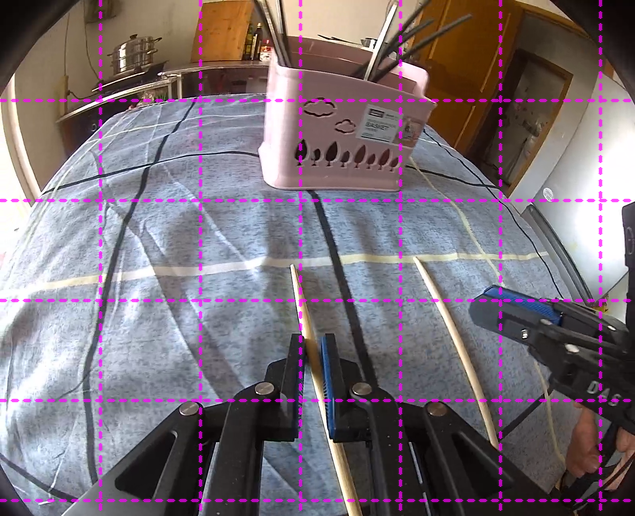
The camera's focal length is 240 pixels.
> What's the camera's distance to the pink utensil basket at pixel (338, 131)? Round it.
17 centimetres
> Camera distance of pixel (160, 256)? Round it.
14 centimetres
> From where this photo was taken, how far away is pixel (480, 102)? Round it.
105 centimetres
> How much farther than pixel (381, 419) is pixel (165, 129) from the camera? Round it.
19 centimetres
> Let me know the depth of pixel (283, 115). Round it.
16 centimetres
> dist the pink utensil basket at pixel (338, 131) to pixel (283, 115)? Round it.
5 centimetres
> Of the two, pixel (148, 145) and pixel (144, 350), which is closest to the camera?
Pixel (144, 350)
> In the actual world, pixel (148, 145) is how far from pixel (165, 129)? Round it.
6 centimetres
